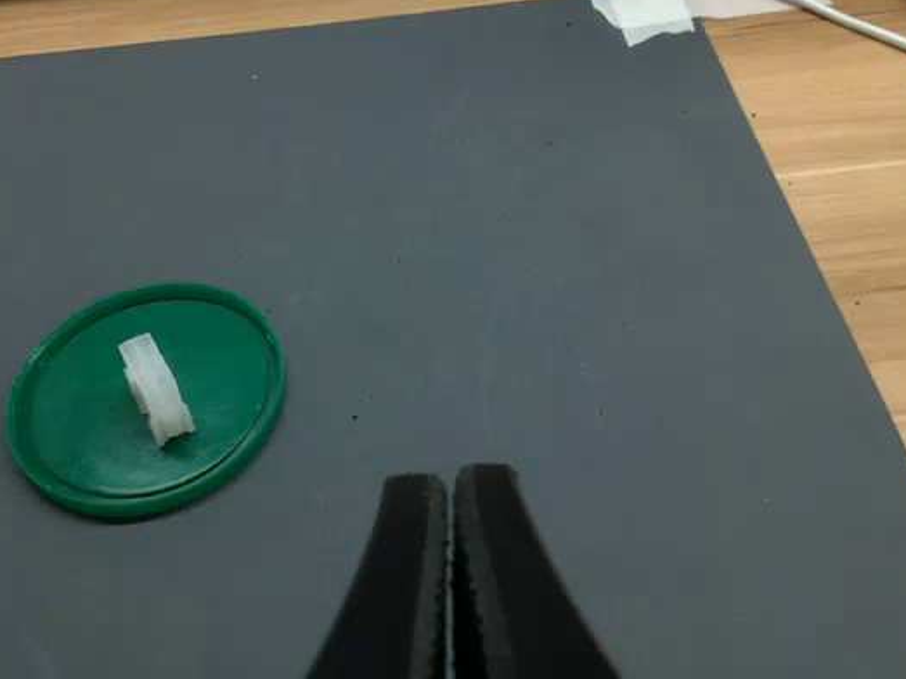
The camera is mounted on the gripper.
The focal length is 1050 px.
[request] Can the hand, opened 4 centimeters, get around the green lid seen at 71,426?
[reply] No.
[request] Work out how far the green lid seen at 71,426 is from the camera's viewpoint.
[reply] 32.7 centimeters.
